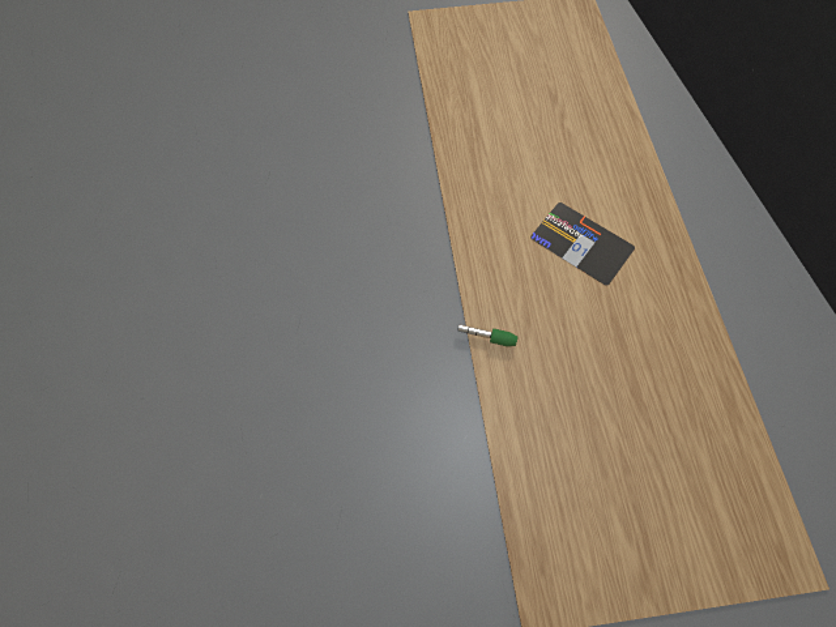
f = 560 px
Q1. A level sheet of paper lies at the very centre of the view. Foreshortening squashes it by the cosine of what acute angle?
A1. 25°

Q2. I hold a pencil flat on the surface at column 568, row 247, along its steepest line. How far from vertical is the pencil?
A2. 90°

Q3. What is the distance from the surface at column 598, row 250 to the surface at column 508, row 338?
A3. 13 centimetres

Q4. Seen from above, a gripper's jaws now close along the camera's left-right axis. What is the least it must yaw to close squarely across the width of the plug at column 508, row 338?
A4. 75°

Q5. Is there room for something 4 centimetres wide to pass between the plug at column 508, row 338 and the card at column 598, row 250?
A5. yes

